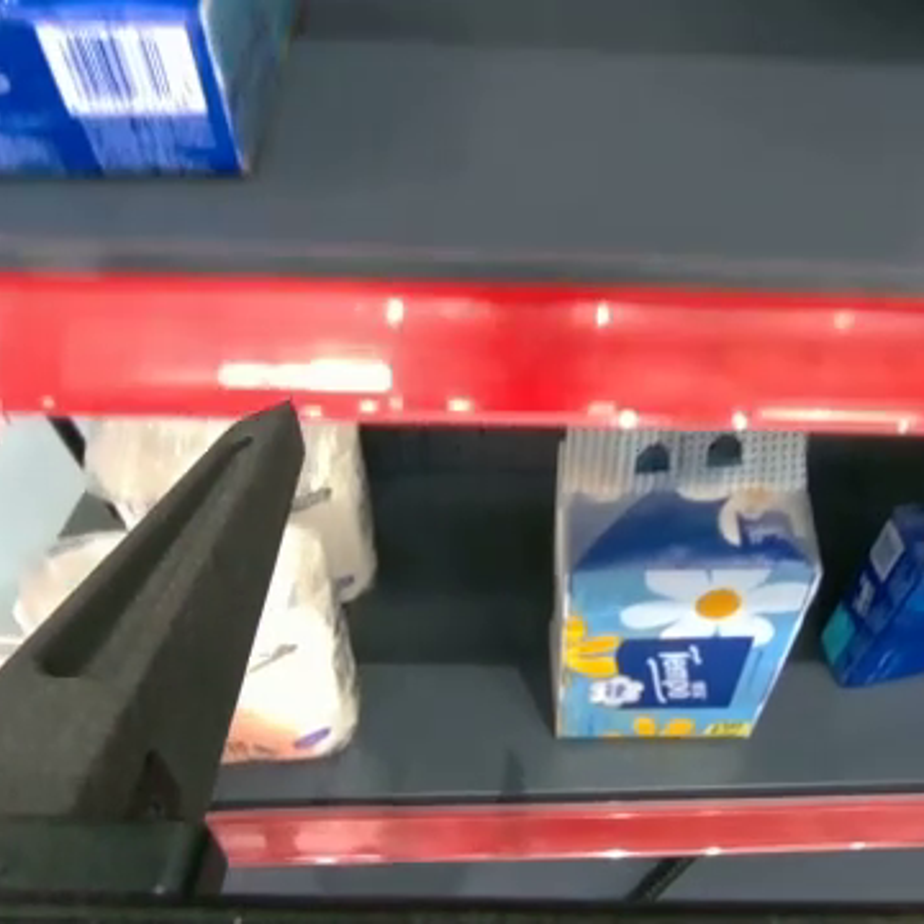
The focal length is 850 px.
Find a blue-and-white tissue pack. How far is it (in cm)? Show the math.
Pixel: (686, 517)
Edge pixels: (558, 582), (817, 582)
Size in pixels = 817 - 558 = 259 px
True size ≈ 13.8 cm
Depth = focal length × true size / size in pixels = 850 × 13.8 / 259 = 45.3 cm
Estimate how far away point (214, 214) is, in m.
0.249
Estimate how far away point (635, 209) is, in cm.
26.0
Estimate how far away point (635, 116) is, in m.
0.297
